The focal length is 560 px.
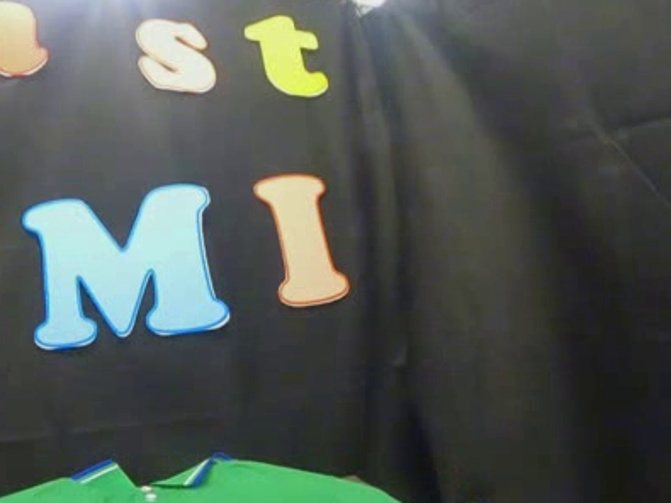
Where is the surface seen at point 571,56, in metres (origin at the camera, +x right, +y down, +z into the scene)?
(0.456, -0.388, 0.878)

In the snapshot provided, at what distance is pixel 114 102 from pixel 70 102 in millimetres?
88

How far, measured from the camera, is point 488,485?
926 millimetres

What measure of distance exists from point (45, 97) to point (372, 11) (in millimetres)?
849

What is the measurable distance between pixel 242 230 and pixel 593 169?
2.171 feet

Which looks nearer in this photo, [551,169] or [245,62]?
[551,169]

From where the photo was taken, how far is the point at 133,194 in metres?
0.967

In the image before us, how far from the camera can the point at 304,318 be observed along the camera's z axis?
105.5 cm

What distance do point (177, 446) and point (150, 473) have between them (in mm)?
75

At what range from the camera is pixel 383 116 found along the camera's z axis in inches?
49.60

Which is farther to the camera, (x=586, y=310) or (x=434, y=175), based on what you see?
(x=434, y=175)

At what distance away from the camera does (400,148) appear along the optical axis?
1.206 metres

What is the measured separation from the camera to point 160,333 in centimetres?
92.8

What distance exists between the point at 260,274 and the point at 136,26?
0.680 meters

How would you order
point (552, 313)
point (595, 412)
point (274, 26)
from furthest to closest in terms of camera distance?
1. point (274, 26)
2. point (552, 313)
3. point (595, 412)

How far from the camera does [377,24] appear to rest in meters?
1.301

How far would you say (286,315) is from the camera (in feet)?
3.411

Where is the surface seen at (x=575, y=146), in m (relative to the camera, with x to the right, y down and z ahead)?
(0.433, -0.207, 0.895)

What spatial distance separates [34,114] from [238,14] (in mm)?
582

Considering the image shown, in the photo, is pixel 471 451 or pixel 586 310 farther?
pixel 471 451

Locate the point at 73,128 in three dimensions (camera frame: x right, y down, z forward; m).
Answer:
(-0.477, -0.281, 0.950)

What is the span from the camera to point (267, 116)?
114.8 centimetres

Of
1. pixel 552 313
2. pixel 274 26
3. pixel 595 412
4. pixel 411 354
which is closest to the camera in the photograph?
pixel 595 412
